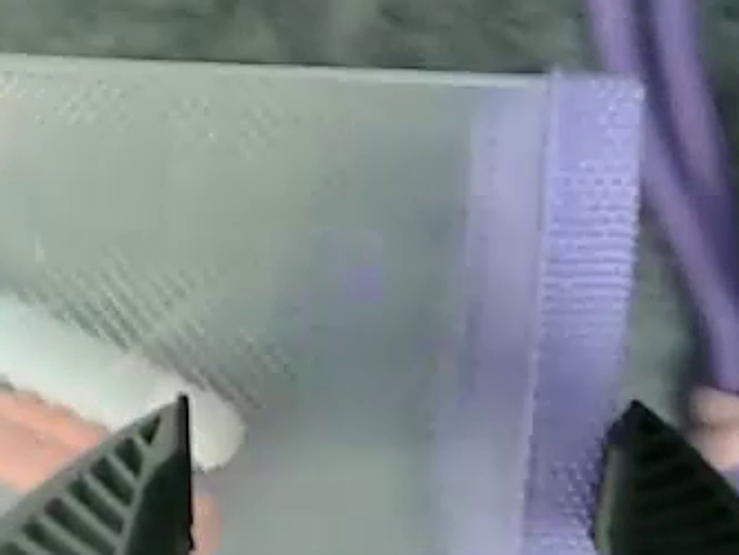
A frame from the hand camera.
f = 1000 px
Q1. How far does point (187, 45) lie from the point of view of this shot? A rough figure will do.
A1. 6 inches

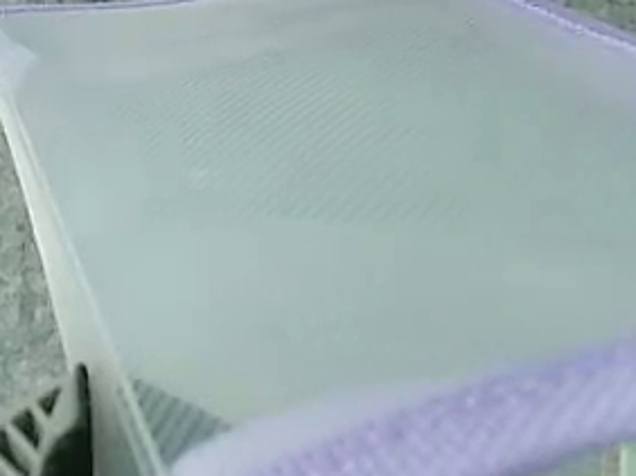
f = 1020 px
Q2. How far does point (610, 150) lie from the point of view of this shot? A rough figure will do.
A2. 10 inches

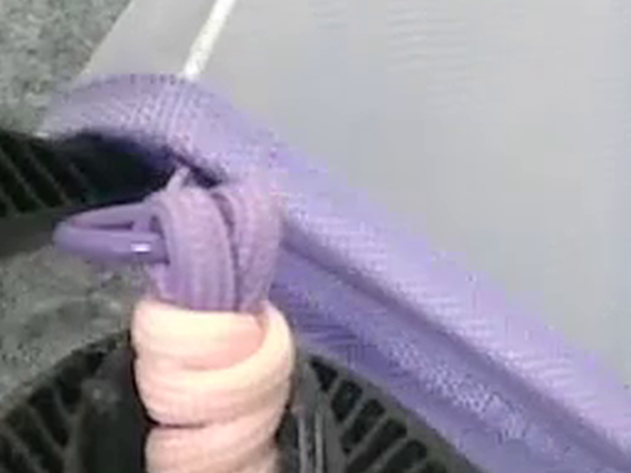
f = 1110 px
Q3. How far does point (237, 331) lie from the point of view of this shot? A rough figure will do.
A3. 4 inches

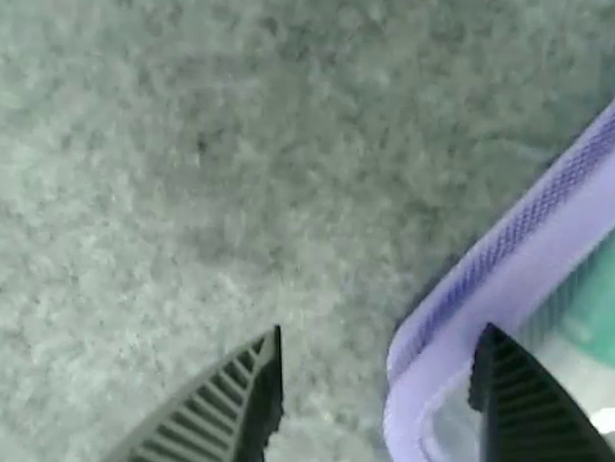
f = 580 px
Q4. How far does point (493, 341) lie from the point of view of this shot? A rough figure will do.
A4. 5 inches

